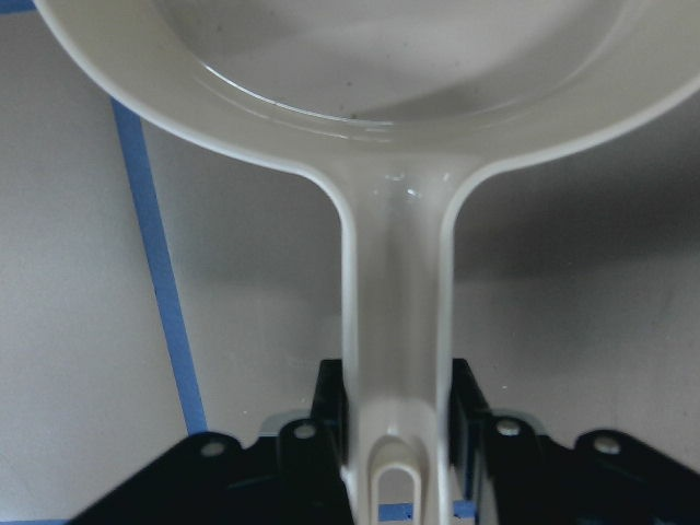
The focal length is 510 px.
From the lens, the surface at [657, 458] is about 0.099 meters away.
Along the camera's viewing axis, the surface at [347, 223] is 0.140 meters out.
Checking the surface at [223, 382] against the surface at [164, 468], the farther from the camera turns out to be the surface at [223, 382].
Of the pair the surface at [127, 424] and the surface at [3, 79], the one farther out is the surface at [127, 424].
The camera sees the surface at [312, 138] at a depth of 0.173 meters.
